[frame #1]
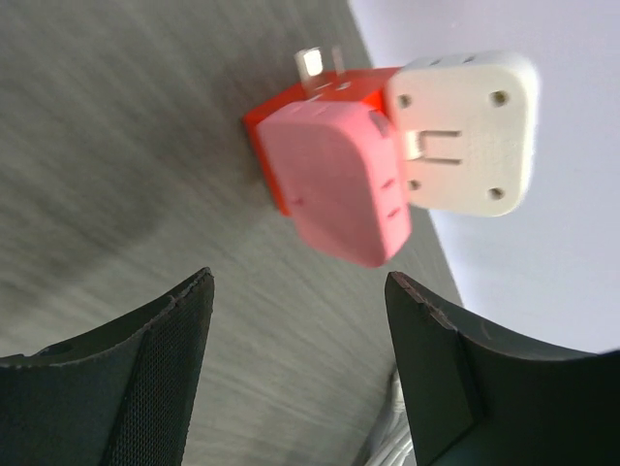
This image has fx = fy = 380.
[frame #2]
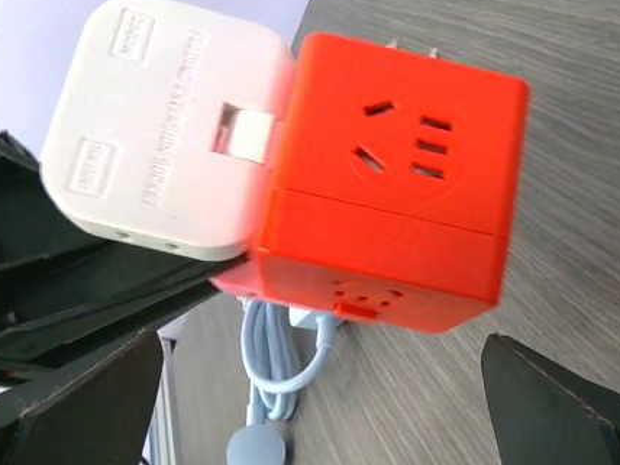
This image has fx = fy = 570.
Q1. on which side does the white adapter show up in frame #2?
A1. left

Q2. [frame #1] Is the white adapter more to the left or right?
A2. right

